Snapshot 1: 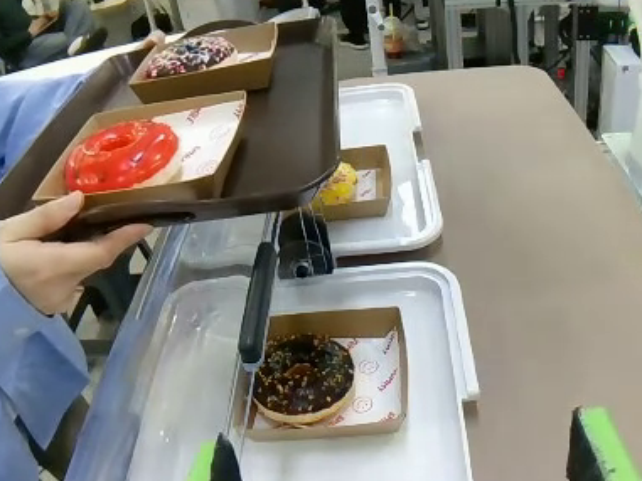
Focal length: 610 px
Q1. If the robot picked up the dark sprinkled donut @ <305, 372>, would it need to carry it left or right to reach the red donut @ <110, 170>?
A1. left

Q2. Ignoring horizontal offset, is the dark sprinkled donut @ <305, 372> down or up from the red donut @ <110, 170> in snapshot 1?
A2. down

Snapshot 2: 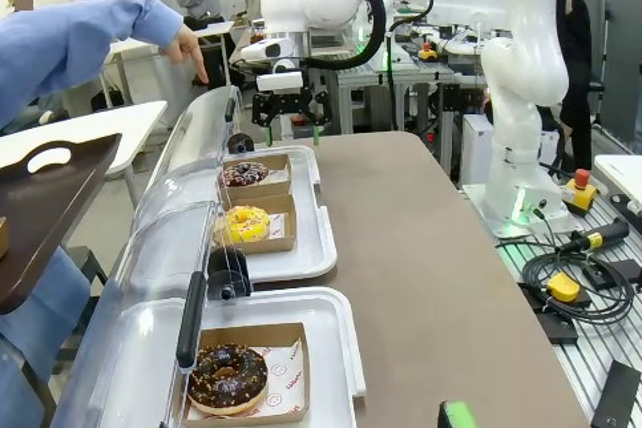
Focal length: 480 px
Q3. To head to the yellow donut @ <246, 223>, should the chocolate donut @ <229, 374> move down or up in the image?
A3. up

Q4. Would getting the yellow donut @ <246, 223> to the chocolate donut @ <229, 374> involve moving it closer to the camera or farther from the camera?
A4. closer

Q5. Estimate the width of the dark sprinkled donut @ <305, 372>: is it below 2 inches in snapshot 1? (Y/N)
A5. N

